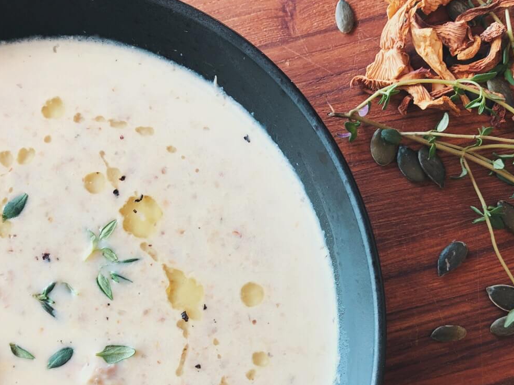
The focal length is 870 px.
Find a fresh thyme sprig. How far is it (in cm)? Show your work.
Position in the image: (109, 258)
Edges: (102, 227), (112, 299)
Apparent size = √((112 − 102)² + (299 − 227)²) = 73 px
Actual size ≈ 2.1 cm
Distance from the camera = focal length × actual size / apparent size = 870 × 2.1 / 73 = 25.0 cm
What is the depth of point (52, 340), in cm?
25.1
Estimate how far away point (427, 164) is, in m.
0.27
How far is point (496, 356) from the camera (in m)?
0.27
